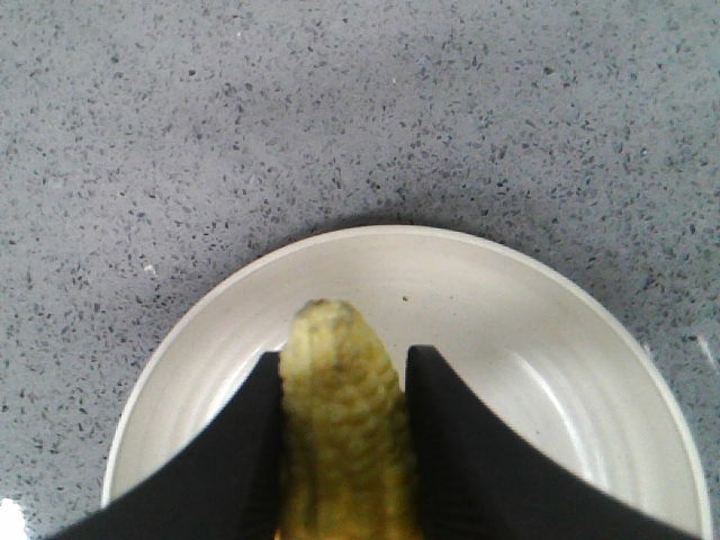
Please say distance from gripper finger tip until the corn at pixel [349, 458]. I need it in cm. 2.1 cm
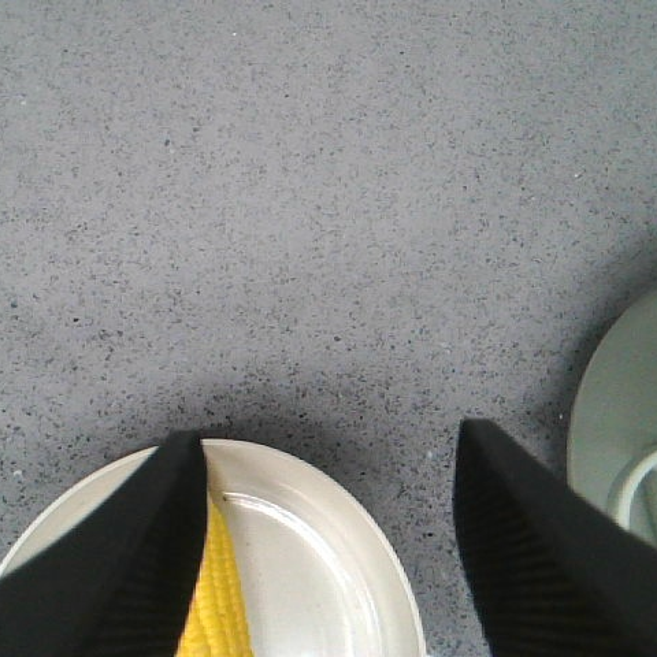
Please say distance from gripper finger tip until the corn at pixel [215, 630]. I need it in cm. 19.0 cm
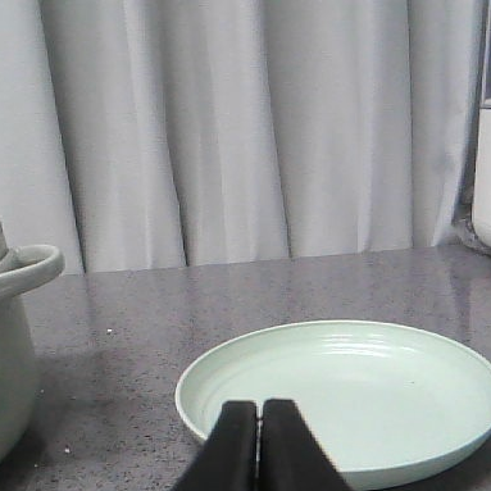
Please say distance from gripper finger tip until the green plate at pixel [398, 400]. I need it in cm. 31.2 cm
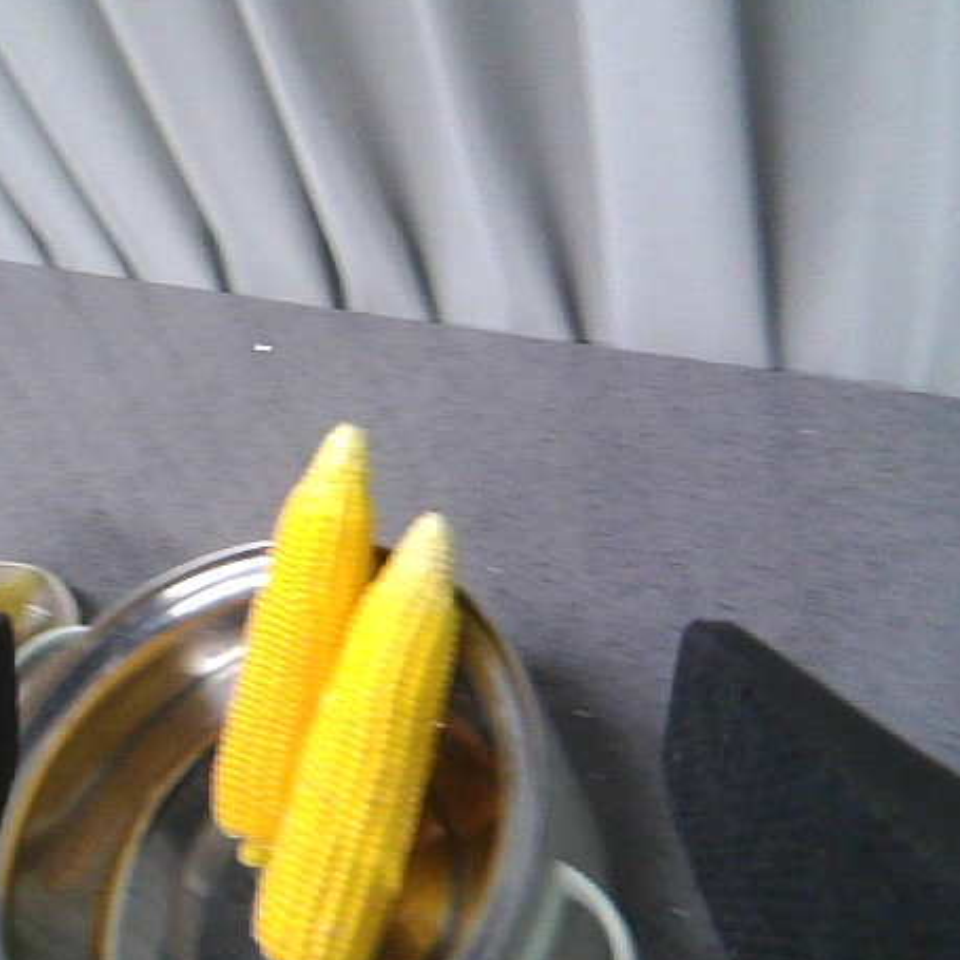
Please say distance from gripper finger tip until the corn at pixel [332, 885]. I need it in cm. 30.3 cm
